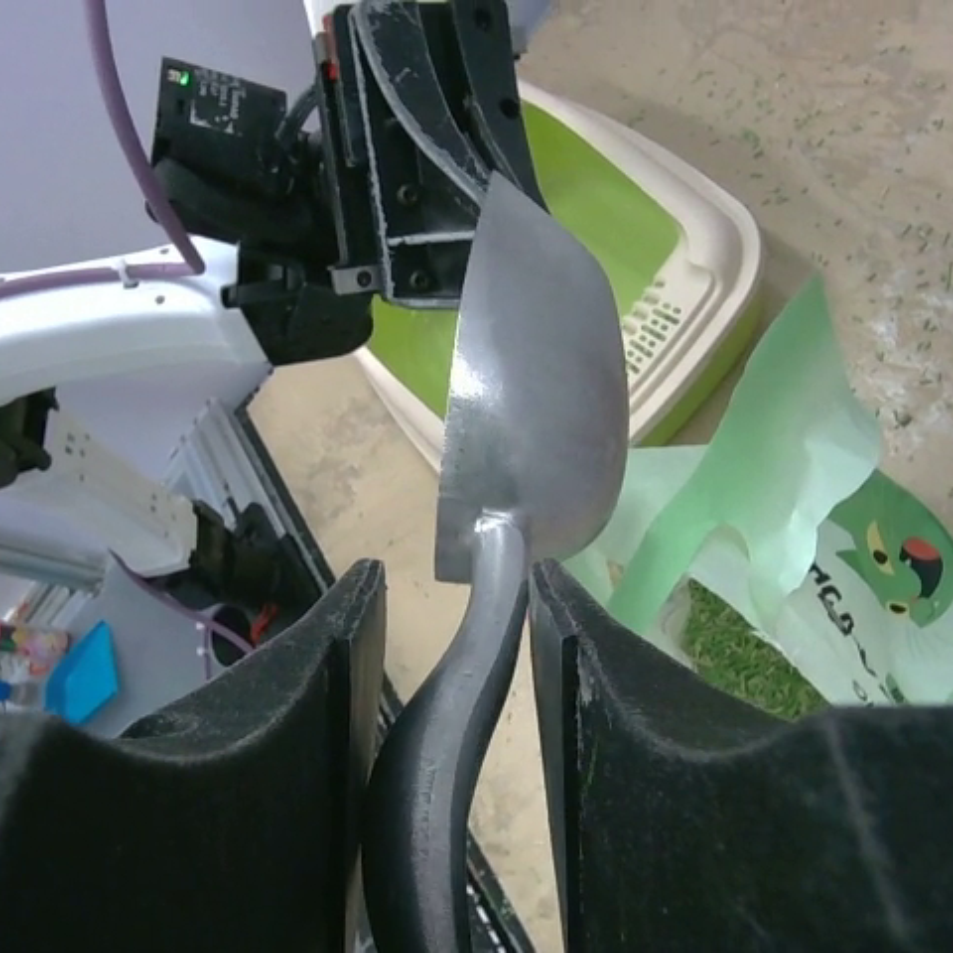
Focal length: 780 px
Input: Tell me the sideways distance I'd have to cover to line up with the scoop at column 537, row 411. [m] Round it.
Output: right: 0.02 m
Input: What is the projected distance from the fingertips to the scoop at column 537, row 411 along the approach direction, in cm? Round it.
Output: about 6 cm
